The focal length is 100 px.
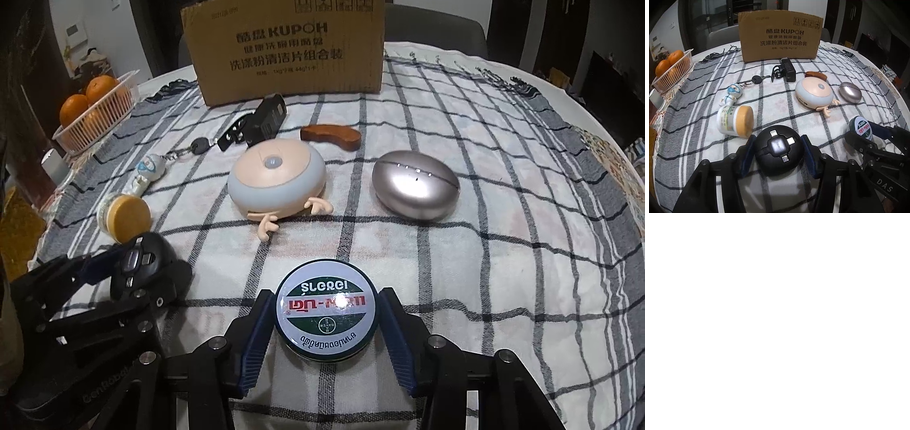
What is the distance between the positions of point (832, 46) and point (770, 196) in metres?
0.746

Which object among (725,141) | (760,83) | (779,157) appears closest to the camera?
(779,157)

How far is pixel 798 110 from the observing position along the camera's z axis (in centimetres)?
16.2

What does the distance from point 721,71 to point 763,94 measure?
16.6cm

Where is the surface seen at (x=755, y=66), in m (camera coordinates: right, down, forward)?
(-0.059, -0.116, 0.240)

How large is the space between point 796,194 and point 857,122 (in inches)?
4.98

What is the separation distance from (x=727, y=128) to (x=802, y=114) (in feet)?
0.366

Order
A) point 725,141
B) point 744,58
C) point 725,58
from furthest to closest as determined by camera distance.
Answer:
point 725,58, point 744,58, point 725,141

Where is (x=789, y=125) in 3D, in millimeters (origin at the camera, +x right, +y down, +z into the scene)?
(16, 20, 145)

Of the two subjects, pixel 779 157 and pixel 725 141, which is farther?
pixel 725 141

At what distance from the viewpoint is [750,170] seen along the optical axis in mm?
105

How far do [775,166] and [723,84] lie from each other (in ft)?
0.651

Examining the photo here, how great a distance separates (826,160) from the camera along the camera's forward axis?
6.8 centimetres

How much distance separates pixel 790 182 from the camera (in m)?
0.098

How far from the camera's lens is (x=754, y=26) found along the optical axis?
6.69 inches

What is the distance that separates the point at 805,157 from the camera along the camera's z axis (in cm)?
9.3

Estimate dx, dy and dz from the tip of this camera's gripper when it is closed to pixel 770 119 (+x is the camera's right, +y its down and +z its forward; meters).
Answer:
(-0.011, -0.023, 0.020)

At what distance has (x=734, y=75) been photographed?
0.721 feet

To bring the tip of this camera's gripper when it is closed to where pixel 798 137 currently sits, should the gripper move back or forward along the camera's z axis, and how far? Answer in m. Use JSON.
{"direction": "back", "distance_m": 0.025}

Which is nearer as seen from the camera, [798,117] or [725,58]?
[798,117]

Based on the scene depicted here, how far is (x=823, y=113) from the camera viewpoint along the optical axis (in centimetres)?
15.9

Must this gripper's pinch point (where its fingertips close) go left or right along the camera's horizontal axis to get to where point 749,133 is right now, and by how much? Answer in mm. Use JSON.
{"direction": "left", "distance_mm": 36}

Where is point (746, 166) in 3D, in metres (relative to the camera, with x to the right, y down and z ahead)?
(-0.027, 0.047, 0.074)

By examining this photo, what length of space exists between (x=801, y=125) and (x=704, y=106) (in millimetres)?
185

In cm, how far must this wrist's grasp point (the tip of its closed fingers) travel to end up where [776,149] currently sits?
3.9

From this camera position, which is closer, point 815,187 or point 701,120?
point 815,187

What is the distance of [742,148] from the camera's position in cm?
8.6
